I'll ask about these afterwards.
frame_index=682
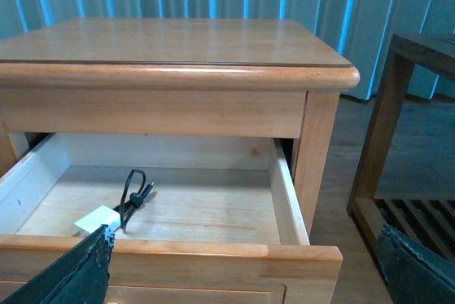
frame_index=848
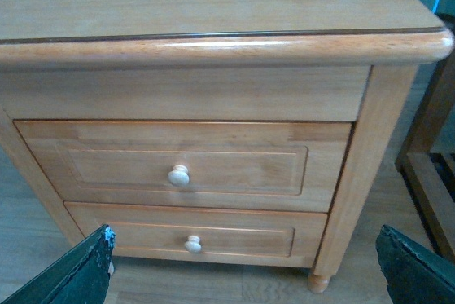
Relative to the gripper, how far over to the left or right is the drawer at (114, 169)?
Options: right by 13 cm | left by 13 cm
left by 13 cm

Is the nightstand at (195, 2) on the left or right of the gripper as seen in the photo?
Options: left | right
left

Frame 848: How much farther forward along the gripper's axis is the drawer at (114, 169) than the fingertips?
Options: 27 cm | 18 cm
27 cm

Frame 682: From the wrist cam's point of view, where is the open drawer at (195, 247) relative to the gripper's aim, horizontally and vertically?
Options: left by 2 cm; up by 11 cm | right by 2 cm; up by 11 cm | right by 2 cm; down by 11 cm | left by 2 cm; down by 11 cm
left by 2 cm; down by 11 cm

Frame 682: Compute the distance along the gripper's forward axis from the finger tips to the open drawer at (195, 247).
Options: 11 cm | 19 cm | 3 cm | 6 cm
11 cm

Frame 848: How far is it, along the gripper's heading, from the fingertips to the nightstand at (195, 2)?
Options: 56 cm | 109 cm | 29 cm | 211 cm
29 cm

